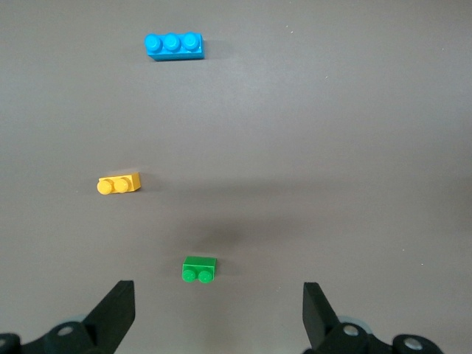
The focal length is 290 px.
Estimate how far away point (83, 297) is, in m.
0.620
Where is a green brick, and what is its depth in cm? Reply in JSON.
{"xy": [200, 268], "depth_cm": 56.0}
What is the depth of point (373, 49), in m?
0.518
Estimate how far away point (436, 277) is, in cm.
60.2
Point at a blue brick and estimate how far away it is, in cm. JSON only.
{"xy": [171, 46], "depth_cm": 47.5}
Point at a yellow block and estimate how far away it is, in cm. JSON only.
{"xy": [123, 184], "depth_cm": 51.7}
